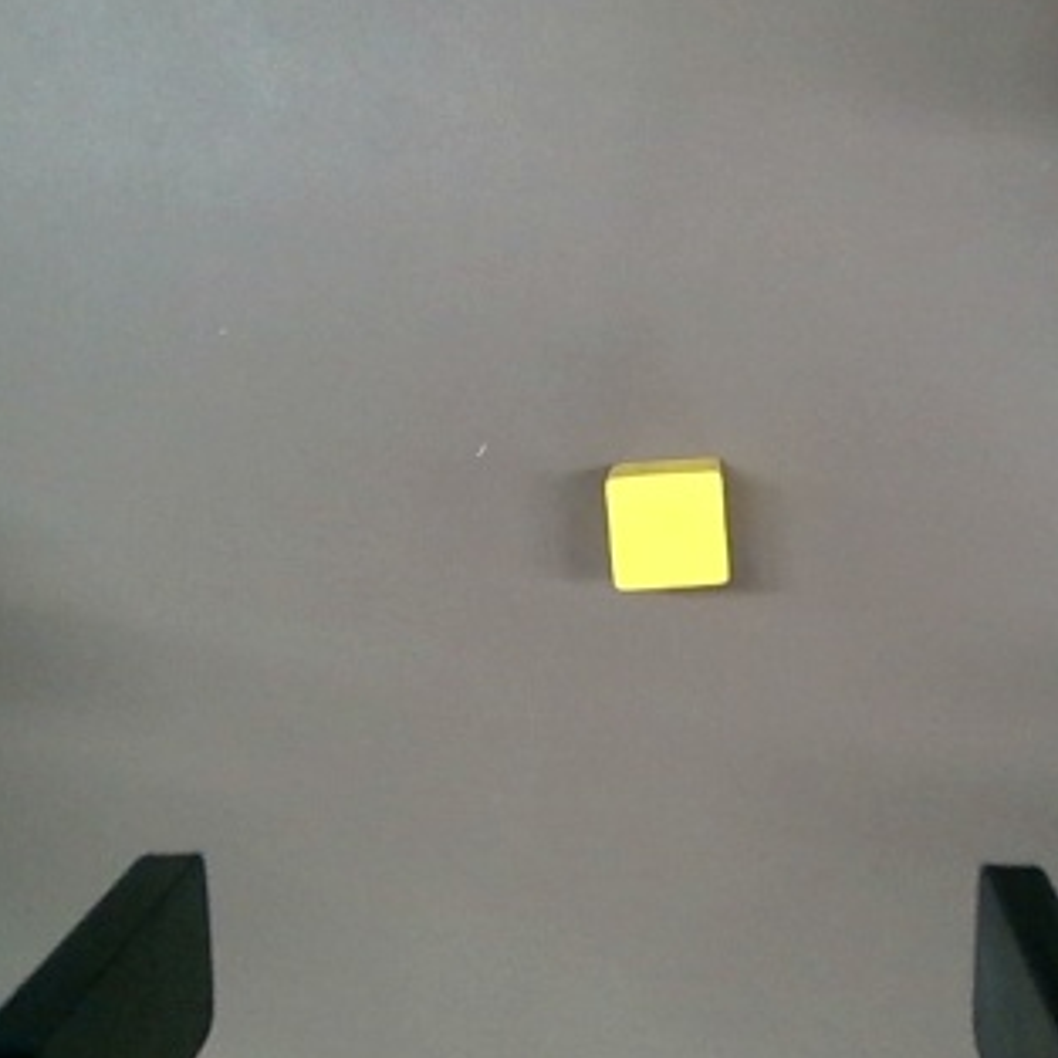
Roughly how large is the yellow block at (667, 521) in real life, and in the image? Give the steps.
Physical size ≈ 5.5 cm
Edges: (664, 462), (671, 590)
Apparent size = √((671 − 664)² + (590 − 462)²) = 128 px
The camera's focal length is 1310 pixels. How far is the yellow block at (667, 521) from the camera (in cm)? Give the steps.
Depth = focal length × physical size ÷ apparent size = 1310 × 5.5 ÷ 128 = 56.3 cm
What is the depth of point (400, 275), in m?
0.598
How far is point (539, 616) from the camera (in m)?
0.613
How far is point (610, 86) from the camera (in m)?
0.588
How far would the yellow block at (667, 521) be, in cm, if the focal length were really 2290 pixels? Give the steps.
Depth = focal length × physical size ÷ apparent size = 2290 × 5.5 ÷ 128 = 98.4 cm
